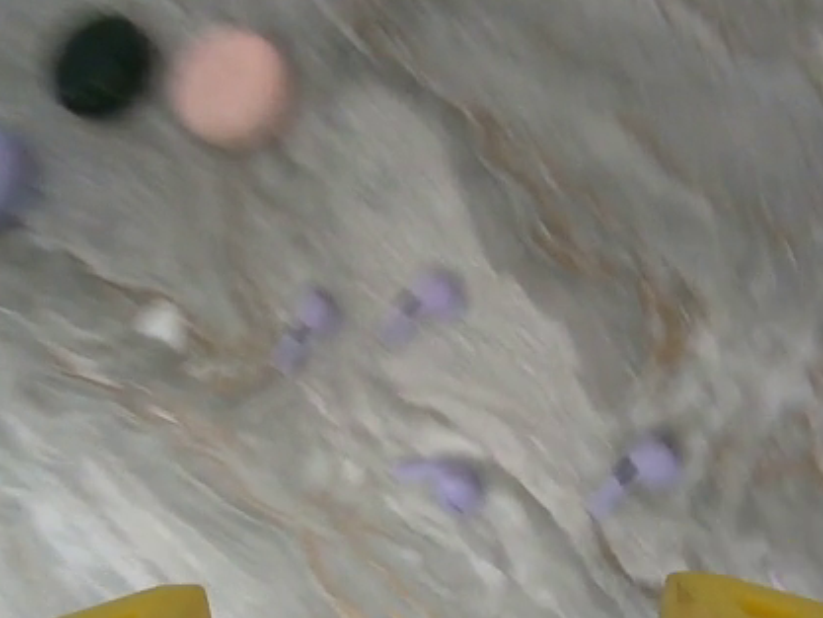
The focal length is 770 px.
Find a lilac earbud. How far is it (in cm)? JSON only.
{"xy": [435, 297], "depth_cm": 28.7}
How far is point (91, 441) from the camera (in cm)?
31.6
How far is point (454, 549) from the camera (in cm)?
26.6
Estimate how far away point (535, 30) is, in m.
0.299
